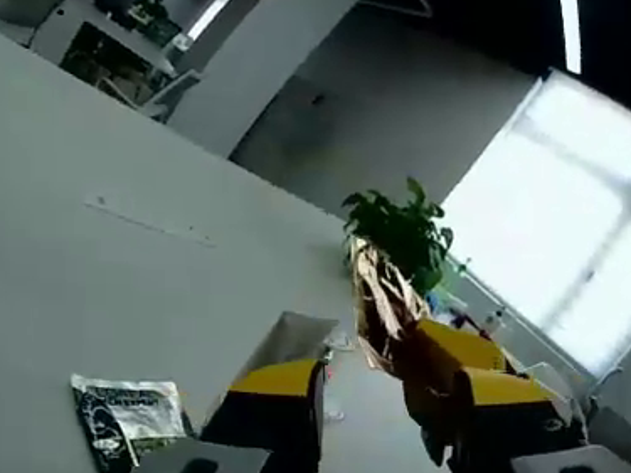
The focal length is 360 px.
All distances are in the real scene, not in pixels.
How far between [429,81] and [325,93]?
1.101m

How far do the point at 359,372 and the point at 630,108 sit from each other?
281.8 cm

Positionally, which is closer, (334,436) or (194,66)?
(334,436)

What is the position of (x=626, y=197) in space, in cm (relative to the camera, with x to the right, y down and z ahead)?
(210.3, -23.4, 173.9)

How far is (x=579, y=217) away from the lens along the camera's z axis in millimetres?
1952

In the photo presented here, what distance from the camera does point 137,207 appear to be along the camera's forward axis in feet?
1.901

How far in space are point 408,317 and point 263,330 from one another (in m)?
0.439

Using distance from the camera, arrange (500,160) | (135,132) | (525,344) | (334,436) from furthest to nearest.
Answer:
(500,160), (525,344), (135,132), (334,436)

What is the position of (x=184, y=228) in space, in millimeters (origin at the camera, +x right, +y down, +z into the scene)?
(-253, -13, 651)

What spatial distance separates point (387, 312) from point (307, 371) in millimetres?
41

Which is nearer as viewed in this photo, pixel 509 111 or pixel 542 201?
pixel 542 201

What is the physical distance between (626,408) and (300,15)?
154.25 inches

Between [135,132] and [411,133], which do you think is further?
[411,133]

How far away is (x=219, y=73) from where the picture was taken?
2.655 meters

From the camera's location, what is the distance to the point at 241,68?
272.3cm

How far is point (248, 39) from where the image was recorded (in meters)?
2.580

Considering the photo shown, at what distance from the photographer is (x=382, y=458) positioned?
426 millimetres

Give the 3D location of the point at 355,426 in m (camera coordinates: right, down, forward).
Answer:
(0.046, 0.277, 0.465)

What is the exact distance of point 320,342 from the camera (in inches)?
11.05

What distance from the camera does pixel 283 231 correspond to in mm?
1054

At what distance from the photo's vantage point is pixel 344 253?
129.3 centimetres

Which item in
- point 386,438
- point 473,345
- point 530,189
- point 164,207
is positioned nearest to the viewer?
point 473,345

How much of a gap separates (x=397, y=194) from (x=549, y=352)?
5.512 ft
